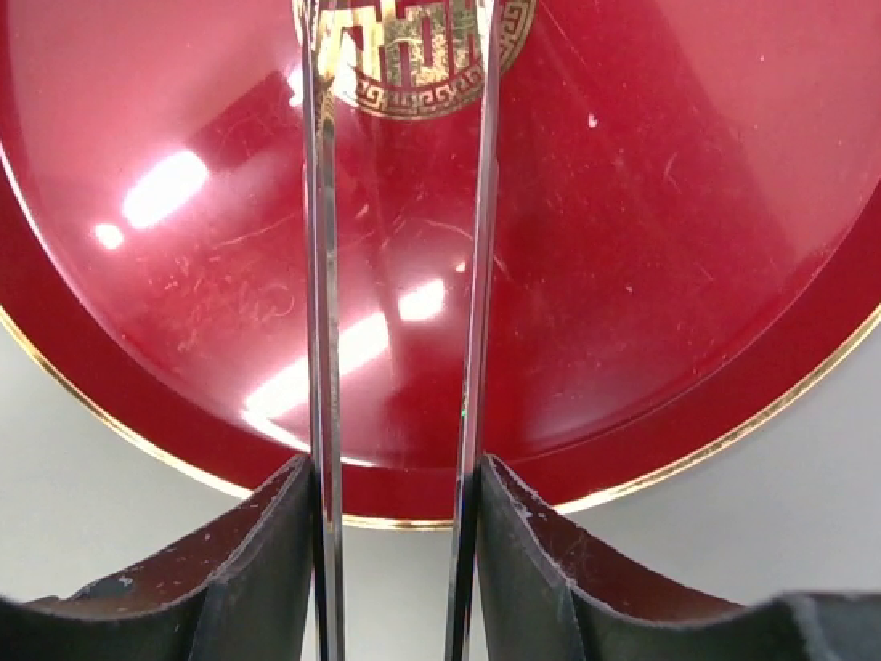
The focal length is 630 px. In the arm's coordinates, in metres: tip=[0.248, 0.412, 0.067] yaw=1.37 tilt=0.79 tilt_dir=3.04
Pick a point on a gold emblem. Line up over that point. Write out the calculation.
Gold emblem: at (408, 50)
Where the gripper would land: (412, 438)
Error right in the image ≈ -0.001 m
Error up in the image ≈ 0.114 m
Image right, in the arm's axes = (cos(yaw), sin(yaw)) = (cos(1.37), sin(1.37)) = (0.199, 0.980)
Image up, in the arm's axes = (-sin(yaw), cos(yaw)) = (-0.980, 0.199)
Move = error right × image right + error up × image up = -0.001 × (0.199, 0.980) + 0.114 × (-0.980, 0.199) = (-0.112, 0.022) m
Goal = tip + move = (0.248, 0.412) + (-0.112, 0.022) = (0.136, 0.434) m
Length of the move = √((-0.112)² + 0.022²) = 0.114 m
Lined up before moving (within 0.02 m)? 0.114 ≥ 0.02, so no
